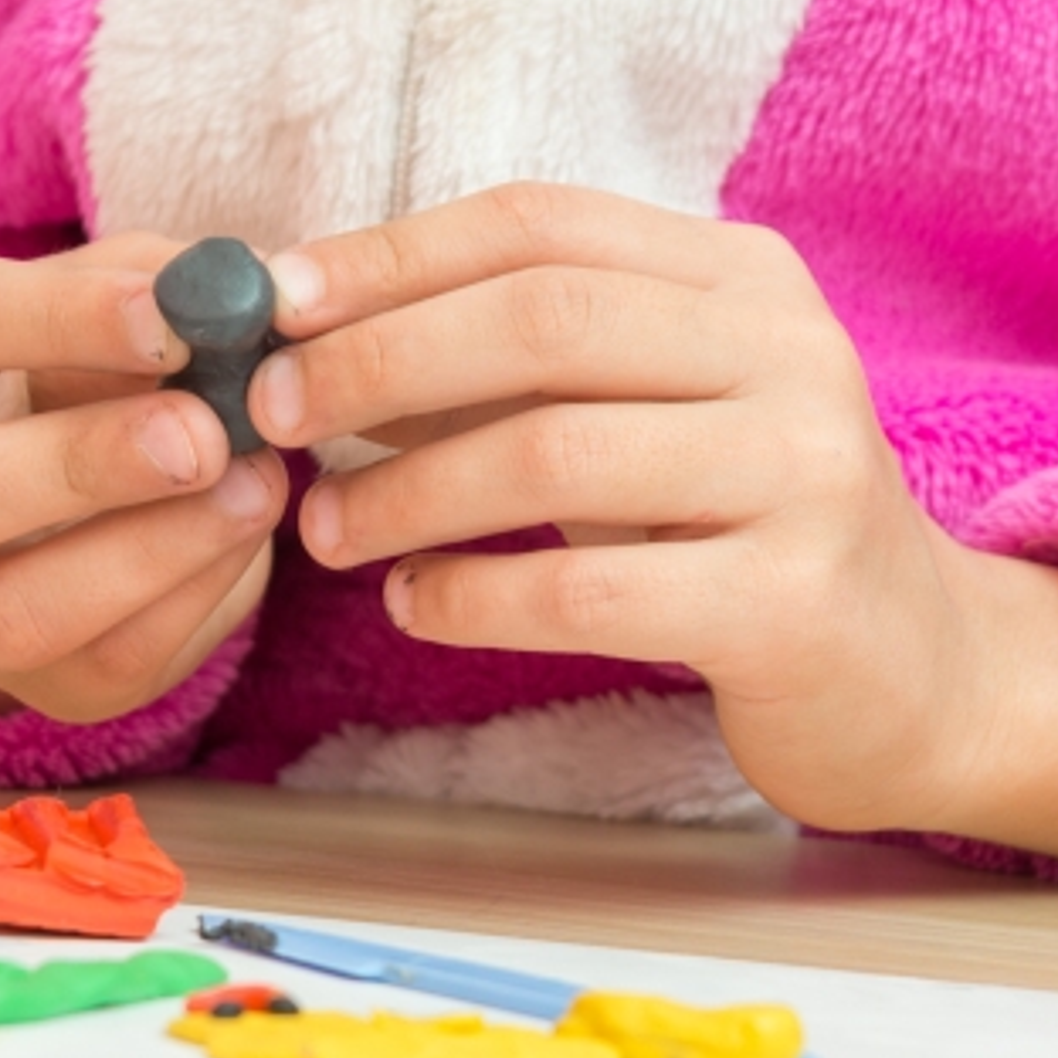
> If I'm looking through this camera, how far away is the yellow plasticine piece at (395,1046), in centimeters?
41.3 cm.
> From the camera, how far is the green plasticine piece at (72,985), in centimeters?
43.4 cm.
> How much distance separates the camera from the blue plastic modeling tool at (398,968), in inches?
18.1 in.
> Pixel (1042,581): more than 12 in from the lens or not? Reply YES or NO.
YES.
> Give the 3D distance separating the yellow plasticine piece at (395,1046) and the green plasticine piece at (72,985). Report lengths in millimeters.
43 mm.
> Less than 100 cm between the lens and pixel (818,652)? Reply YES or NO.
YES.
